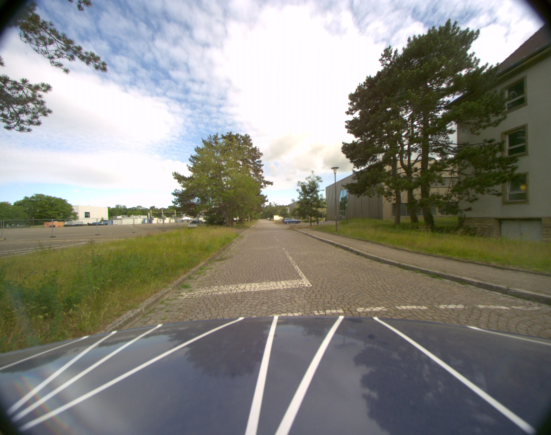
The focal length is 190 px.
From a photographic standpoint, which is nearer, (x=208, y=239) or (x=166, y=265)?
(x=166, y=265)

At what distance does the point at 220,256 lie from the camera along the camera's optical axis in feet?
30.3

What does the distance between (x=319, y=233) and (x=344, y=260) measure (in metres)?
10.9

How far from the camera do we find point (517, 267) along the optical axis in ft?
17.2

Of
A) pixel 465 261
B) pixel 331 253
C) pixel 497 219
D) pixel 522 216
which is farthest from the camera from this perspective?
pixel 497 219

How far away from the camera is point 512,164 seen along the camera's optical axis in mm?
12666

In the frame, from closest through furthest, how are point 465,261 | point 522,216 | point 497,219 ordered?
point 465,261 → point 522,216 → point 497,219

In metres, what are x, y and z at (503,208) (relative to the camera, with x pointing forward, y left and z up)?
(15.23, -17.88, 0.89)

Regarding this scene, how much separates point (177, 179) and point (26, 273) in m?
35.2

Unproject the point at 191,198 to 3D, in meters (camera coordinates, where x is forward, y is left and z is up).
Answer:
(34.64, 15.33, 3.85)

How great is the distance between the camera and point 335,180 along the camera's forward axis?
15924mm

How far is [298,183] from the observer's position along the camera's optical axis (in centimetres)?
2696

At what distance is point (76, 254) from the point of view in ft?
22.7

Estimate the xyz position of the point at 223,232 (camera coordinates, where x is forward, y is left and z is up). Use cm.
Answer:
(1435, 395, -95)

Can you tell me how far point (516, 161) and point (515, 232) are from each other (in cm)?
537

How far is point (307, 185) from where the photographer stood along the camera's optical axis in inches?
1051

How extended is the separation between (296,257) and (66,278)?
22.4ft

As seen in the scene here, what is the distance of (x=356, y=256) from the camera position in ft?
27.3

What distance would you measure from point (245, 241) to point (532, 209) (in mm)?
20514

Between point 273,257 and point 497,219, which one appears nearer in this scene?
point 273,257

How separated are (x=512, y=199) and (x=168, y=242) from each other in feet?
83.2

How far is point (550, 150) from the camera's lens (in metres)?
12.7

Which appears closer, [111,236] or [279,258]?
[279,258]
